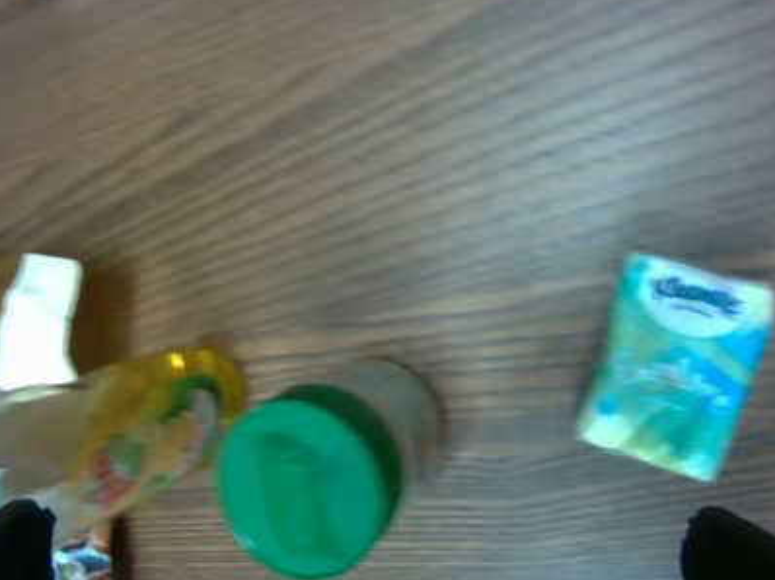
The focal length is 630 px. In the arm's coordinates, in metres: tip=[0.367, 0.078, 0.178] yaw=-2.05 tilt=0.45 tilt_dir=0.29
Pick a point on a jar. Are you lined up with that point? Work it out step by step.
Jar: pixel (326, 452)
Where the gripper would land: (524, 340)
Offset right in the picture: about -0.055 m
Offset up in the picture: about -0.029 m
Picture right, in the arm's axes = (cos(yaw), sin(yaw)) = (cos(-2.05), sin(-2.05)) = (-0.461, -0.887)
Picture up, in the arm's axes = (-sin(yaw), cos(yaw)) = (0.887, -0.461)
Move = offset right * picture right + offset up * picture up = -0.055 * (-0.461, -0.887) + (-0.029) * (0.887, -0.461) = (0.000, 0.062) m
Goal = tip + move = (0.367, 0.078) + (0.000, 0.062) = (0.367, 0.140) m
Length of the move = sqrt(0.000^2 + 0.062^2) = 0.062 m
Lined up (within 0.02 m)? 0.062 >= 0.02, so no
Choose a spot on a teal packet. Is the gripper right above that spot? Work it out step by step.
Teal packet: pixel (694, 316)
Where the gripper would land: (524, 340)
Offset right in the picture: about 0.062 m
Offset up in the picture: about 0.017 m
Picture right, in the arm's axes = (cos(yaw), sin(yaw)) = (cos(-2.05), sin(-2.05)) = (-0.461, -0.887)
Picture up, in the arm's axes = (-sin(yaw), cos(yaw)) = (0.887, -0.461)
Move = offset right * picture right + offset up * picture up = 0.062 * (-0.461, -0.887) + 0.017 * (0.887, -0.461) = (-0.014, -0.063) m
Goal = tip + move = (0.367, 0.078) + (-0.014, -0.063) = (0.353, 0.015) m
Length of the move = sqrt((-0.014)^2 + (-0.063)^2) = 0.065 m
Lined up (within 0.02 m)? 0.065 >= 0.02, so no
